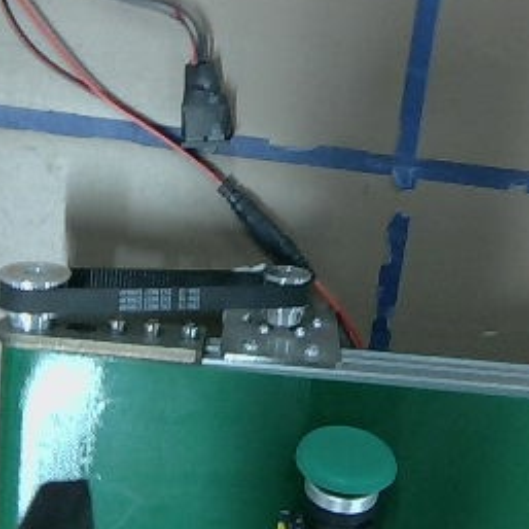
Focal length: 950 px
<question>For a 4.9 centimeters opening, is the green button at 344,460 narrow enough?</question>
<answer>yes</answer>
<question>Could you tell me how long the green button at 344,460 is in the real world? Round it.</question>
<answer>4 centimeters</answer>
<question>How far away does the green button at 344,460 sit from the point where this was shot? Round it.</question>
<answer>38 centimeters</answer>
